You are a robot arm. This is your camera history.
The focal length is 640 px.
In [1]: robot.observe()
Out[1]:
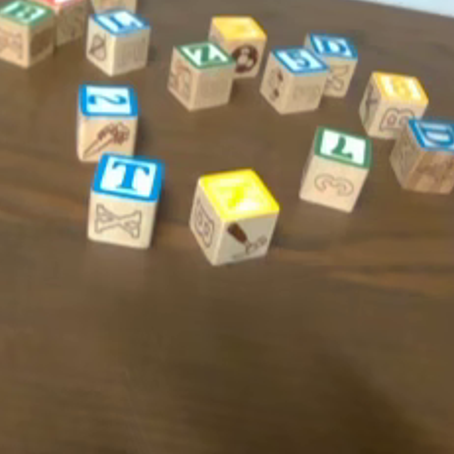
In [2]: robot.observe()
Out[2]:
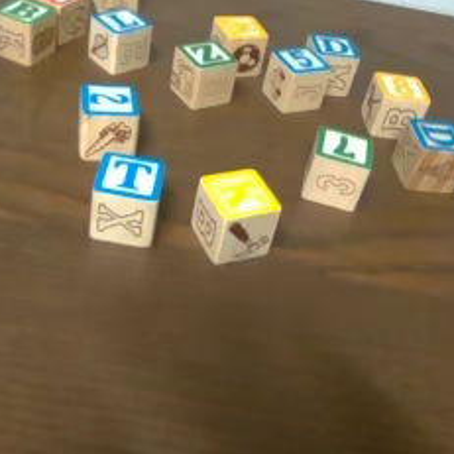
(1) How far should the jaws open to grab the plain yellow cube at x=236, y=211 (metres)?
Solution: 0.044 metres
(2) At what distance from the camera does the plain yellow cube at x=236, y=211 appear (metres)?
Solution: 0.282 metres
